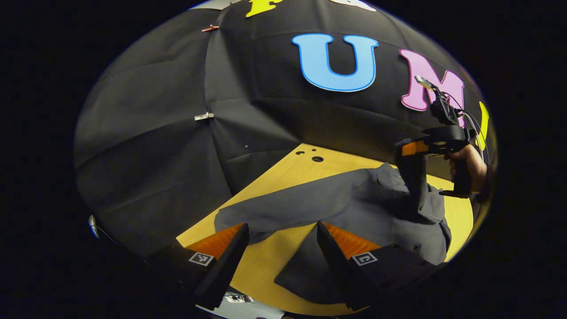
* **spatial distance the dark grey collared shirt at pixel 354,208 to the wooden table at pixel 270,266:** 0.279 meters
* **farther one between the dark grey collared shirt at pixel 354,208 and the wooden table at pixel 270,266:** The dark grey collared shirt
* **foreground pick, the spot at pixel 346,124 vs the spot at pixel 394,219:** The spot at pixel 394,219
